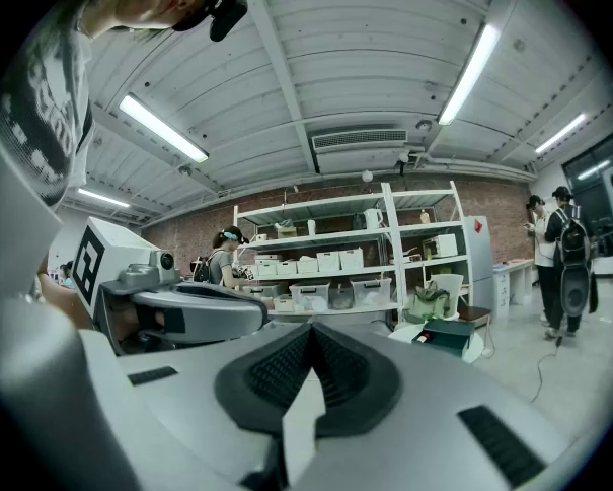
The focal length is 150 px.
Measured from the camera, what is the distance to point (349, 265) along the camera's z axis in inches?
64.11

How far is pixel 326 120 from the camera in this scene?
5.212 ft

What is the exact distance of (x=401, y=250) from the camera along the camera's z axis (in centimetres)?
148.7

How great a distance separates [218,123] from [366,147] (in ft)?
6.302

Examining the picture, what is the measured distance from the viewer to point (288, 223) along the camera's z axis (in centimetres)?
186.1

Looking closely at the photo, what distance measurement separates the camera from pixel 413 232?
6.177ft

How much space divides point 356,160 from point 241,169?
6.308 ft

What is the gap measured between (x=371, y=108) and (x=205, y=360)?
2.290 metres

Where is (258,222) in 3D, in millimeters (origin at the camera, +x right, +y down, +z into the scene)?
(-722, -345, 2252)

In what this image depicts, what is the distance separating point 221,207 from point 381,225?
2.846 meters

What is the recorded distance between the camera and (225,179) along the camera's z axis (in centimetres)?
262.9

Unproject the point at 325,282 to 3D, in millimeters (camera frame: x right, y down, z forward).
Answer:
(241, 467, 1885)

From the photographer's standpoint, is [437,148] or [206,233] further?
[206,233]

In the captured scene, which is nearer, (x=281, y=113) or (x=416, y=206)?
(x=281, y=113)

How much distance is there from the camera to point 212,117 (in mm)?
1296

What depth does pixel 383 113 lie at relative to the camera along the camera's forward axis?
121.7cm

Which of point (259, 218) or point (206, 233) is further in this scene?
point (206, 233)

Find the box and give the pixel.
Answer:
(457,336)
